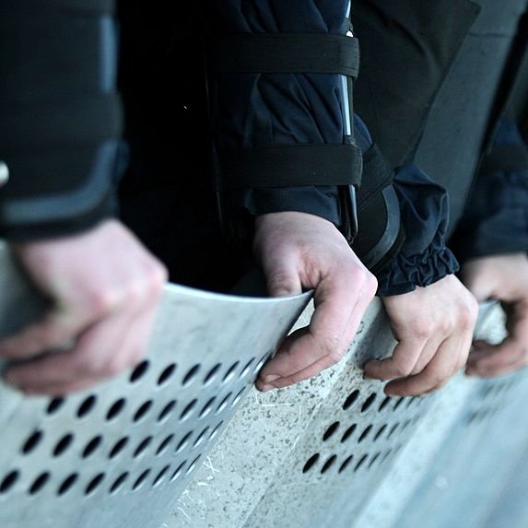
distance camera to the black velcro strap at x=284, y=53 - 1.32 m.
